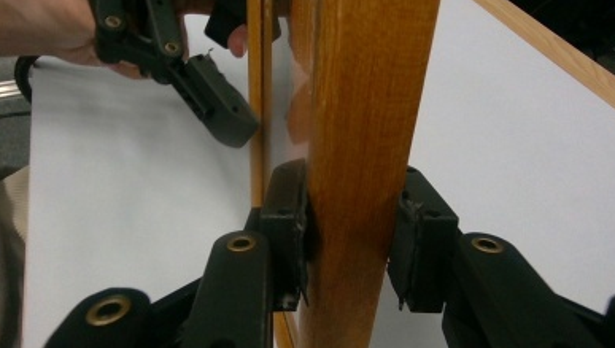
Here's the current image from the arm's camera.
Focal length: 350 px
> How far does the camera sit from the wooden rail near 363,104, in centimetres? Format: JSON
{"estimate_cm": 6.7}
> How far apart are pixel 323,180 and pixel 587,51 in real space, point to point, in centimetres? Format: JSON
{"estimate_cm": 192.5}
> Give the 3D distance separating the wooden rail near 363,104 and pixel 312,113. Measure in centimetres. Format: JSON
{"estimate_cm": 1.1}
